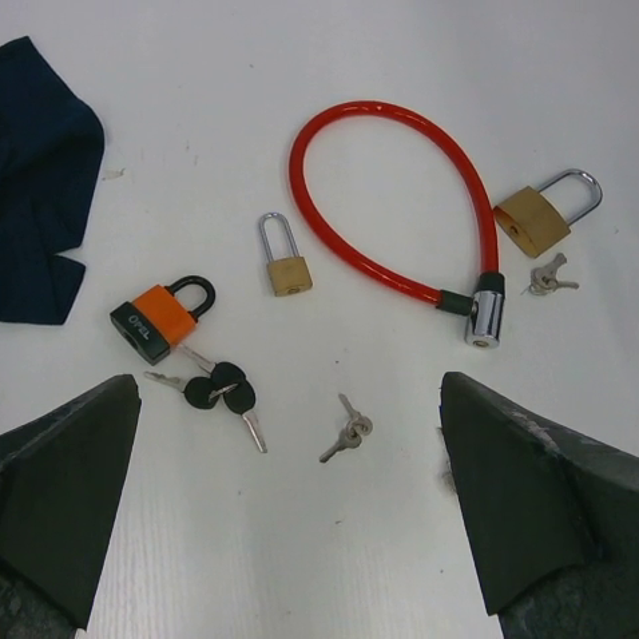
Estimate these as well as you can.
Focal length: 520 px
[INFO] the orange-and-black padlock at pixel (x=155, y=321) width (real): 4.1 cm
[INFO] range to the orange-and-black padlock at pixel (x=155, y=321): 35.7 cm
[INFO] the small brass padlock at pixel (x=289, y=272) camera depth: 39.7 cm
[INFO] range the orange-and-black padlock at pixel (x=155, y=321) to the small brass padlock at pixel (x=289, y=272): 10.6 cm
